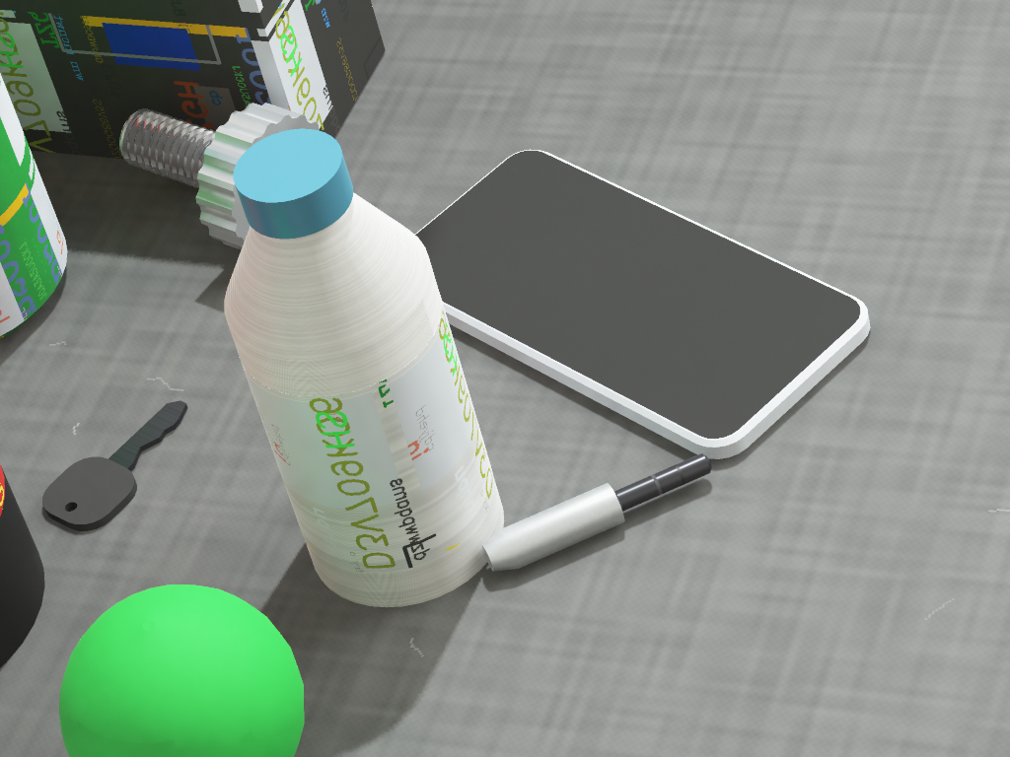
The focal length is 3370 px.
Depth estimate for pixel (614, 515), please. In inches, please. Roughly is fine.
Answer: Depth: 38 inches.
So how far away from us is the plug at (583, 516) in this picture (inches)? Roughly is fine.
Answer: Looks like 38 inches.
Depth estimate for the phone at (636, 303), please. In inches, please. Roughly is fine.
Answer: 41 inches.
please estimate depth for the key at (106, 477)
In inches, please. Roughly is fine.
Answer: It's about 41 inches away.
